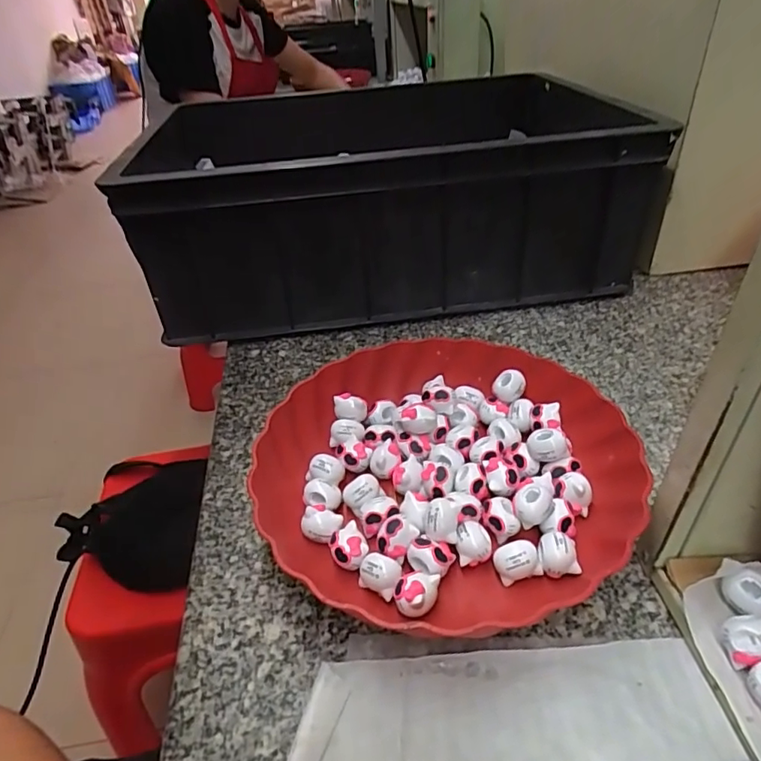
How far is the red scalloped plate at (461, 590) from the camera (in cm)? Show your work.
Endpoints: (246, 484), (653, 484)
True span ≈ 27.9 cm
Span in the image = 653 - 246 = 407 px
Focal length ≈ 530 px
Distance = focal length · true span / span in the image = 530 · 27.9 / 407 = 36.3 cm
